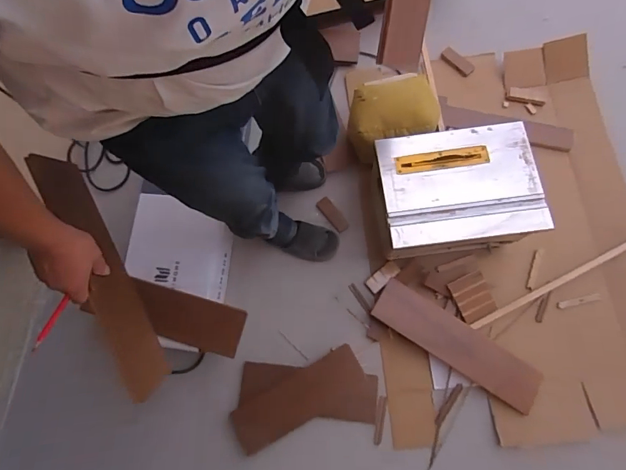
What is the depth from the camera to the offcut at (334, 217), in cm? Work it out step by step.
Opposite edges: (319, 199), (345, 230)
True size across the view ≈ 13.3 cm
Size in pixels = √((345 − 319)² + (230 − 199)²) = 40 px
Focal length ≈ 420 px
Distance = focal length × true size ÷ size in pixels = 420 × 13.3 ÷ 40 = 139.7 cm
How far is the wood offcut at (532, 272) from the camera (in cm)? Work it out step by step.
Opposite edges: (538, 249), (528, 290)
True size across the view ≈ 13.0 cm
Size in pixels = √((538 − 528)² + (290 − 249)²) = 42 px
Distance = focal length × true size ÷ size in pixels = 420 × 13.0 ÷ 42 = 130.0 cm
